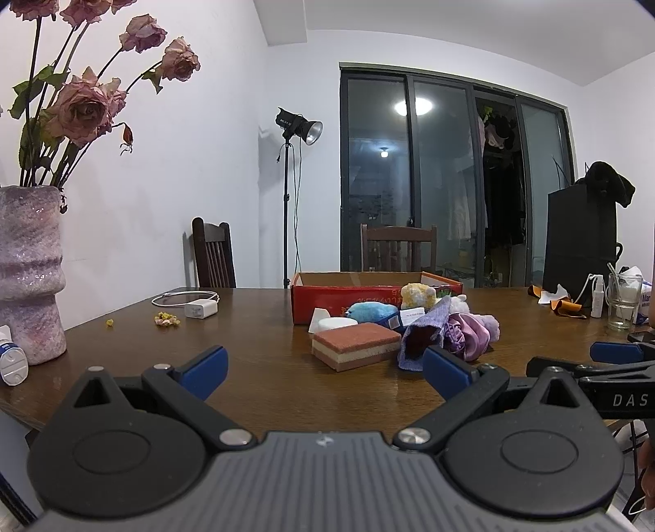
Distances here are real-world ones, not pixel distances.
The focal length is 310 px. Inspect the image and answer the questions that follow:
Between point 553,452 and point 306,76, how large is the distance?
2.601 metres

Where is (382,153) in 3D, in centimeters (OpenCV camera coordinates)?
(45.6, -95.5, 228.1)

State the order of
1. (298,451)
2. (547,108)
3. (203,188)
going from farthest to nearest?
1. (547,108)
2. (203,188)
3. (298,451)

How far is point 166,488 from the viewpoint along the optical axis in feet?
0.127

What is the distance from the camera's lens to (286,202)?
199.6 cm

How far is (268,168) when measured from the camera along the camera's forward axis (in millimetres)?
2149

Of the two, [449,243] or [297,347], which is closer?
[297,347]

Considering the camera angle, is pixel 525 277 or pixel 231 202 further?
pixel 525 277

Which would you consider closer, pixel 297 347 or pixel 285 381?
pixel 285 381

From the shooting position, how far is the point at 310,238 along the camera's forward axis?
2220 mm

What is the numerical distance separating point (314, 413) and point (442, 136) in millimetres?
2548

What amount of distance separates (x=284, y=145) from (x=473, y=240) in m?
1.682

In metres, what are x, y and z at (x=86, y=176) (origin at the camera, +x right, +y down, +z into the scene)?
(-0.501, -0.202, 0.471)

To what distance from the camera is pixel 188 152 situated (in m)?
0.966

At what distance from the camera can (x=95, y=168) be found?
0.496 metres

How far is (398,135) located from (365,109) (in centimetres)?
34.3

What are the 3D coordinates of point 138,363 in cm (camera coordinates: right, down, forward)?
(-24.9, 12.0, 33.8)

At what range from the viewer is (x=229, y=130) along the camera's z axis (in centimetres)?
140.3

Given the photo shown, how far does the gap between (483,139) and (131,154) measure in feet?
9.546

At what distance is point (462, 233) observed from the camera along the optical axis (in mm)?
2339

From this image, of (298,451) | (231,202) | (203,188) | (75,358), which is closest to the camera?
(298,451)

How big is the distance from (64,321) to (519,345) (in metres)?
0.804

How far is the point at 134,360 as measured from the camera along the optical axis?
0.348m
